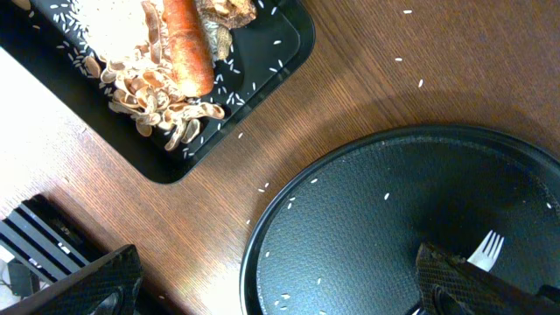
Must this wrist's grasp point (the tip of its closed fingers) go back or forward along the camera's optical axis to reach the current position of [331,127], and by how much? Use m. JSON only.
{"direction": "forward", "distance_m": 0.173}

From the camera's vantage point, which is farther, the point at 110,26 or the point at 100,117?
the point at 100,117

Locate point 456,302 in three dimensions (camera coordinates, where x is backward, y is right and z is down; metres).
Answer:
(-0.078, 0.048, 0.040)

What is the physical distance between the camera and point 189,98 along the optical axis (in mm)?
257

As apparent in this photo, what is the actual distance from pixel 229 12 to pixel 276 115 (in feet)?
0.307

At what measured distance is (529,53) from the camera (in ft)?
0.798

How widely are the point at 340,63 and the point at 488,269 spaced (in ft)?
0.869

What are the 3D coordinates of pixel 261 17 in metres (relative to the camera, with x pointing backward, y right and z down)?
(-0.241, -0.017, -0.120)

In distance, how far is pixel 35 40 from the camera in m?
0.253

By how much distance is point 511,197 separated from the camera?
275mm

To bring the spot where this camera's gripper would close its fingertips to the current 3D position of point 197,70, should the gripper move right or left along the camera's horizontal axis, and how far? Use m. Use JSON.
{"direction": "left", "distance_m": 0.064}

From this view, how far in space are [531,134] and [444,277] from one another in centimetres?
26.7

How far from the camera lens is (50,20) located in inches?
9.84

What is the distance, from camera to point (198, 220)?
0.988 feet

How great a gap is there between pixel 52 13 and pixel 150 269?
0.888 ft

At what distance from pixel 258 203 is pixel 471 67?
233 millimetres

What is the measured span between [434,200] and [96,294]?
28.7 centimetres

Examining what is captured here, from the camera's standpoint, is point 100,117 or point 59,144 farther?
point 59,144

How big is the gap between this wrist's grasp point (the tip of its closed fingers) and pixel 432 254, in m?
0.049

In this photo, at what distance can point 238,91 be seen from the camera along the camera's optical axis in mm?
259

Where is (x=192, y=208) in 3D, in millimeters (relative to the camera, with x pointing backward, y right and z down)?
(-298, -94, 53)

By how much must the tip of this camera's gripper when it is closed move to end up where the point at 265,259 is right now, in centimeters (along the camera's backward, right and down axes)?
(-20.9, -1.6, 7.5)

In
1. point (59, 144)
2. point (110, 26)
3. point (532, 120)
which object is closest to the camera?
point (110, 26)

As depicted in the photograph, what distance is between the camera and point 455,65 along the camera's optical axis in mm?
248

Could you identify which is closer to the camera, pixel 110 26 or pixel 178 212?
pixel 110 26

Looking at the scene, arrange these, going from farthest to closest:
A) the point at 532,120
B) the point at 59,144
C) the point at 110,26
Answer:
the point at 59,144 > the point at 532,120 > the point at 110,26

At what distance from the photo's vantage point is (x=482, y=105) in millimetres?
257
